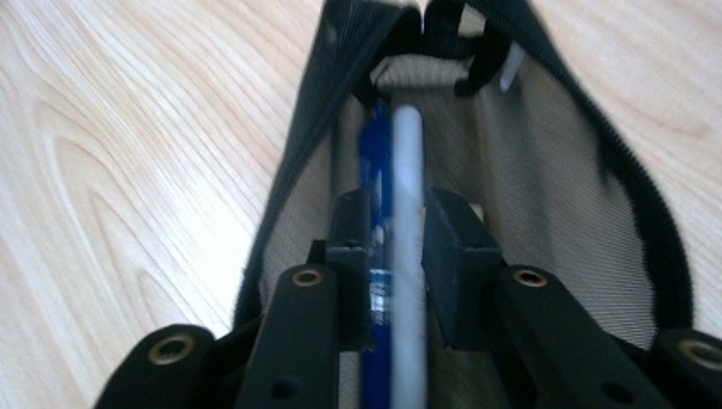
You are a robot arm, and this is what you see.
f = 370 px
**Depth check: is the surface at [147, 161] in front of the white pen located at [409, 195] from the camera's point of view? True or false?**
False.

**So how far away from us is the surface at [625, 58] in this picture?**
About 0.167 m.

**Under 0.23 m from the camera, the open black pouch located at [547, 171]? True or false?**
True.

